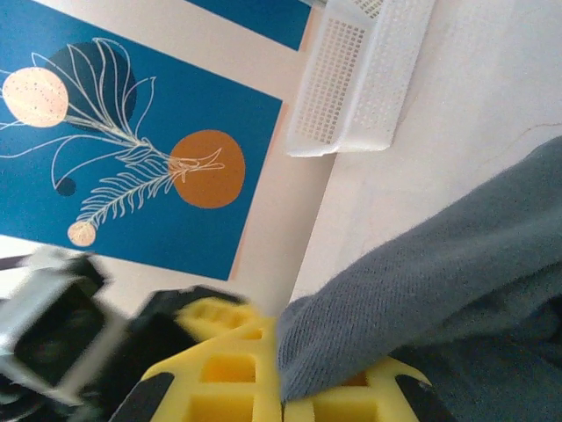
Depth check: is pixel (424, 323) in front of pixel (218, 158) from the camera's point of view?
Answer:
yes
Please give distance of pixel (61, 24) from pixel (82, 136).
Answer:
19.2 cm
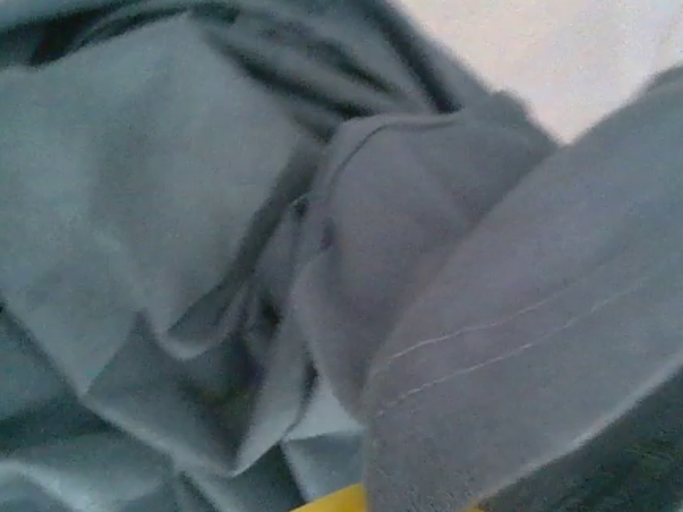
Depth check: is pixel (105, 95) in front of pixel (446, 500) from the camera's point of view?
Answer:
no
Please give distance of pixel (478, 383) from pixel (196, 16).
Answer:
18.6 cm
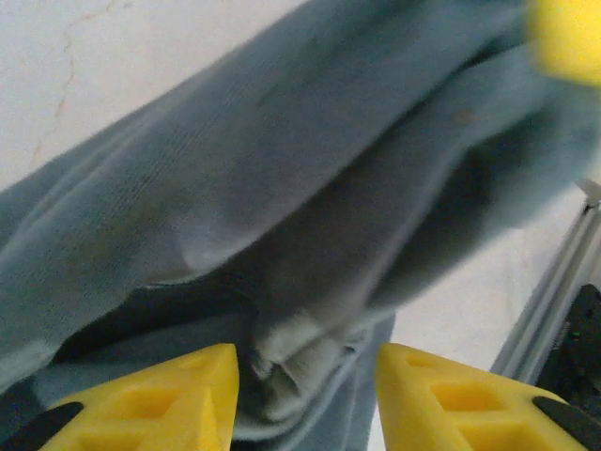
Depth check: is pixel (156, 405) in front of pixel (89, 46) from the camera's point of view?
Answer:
yes
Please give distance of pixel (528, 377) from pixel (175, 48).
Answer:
45.5 cm
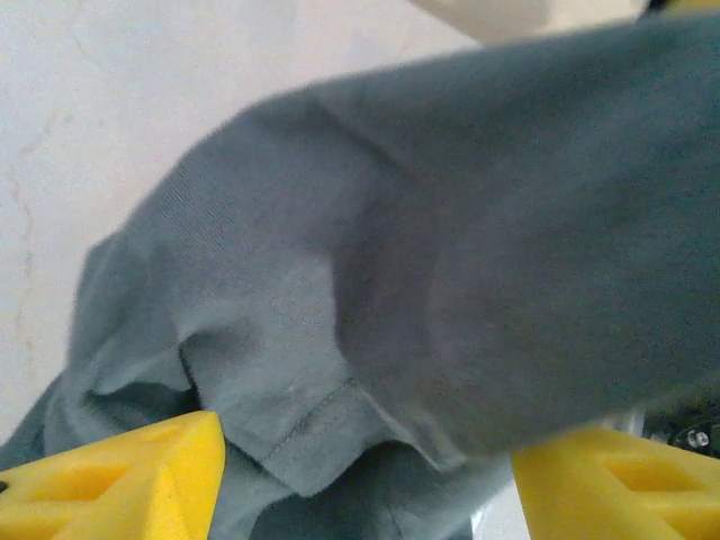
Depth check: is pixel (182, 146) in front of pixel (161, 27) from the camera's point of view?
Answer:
yes
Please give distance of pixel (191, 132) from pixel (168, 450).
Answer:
36.0 cm
